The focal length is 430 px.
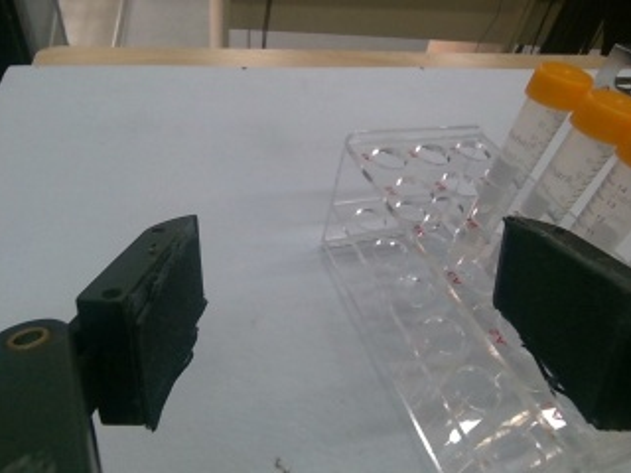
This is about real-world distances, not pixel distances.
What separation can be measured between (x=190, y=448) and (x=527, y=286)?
5.27 inches

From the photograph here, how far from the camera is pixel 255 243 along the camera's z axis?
24.4 cm

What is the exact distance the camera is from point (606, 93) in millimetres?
151

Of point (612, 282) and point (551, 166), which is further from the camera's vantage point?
point (551, 166)

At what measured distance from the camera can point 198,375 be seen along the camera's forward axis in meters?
0.181

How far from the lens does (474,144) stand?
22.1 cm

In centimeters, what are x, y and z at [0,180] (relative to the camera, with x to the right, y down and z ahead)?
(-19.0, -3.4, 25.1)

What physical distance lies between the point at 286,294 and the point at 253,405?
6.1 centimetres

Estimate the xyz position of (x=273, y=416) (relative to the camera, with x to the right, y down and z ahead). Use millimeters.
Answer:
(-17, 73, 173)

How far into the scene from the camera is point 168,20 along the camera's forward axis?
247.5cm

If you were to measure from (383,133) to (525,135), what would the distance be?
0.063m

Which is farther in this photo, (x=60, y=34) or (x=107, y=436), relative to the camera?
(x=60, y=34)

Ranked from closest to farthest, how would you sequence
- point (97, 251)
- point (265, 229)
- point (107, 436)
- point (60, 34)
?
point (107, 436), point (97, 251), point (265, 229), point (60, 34)

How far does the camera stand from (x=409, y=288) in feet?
0.770

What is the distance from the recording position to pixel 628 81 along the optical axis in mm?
380

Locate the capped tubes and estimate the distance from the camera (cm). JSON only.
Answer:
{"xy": [578, 138], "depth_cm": 15.1}

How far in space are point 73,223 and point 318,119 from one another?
0.686 ft

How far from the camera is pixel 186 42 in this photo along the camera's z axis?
2.278 m

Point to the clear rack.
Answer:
(401, 186)
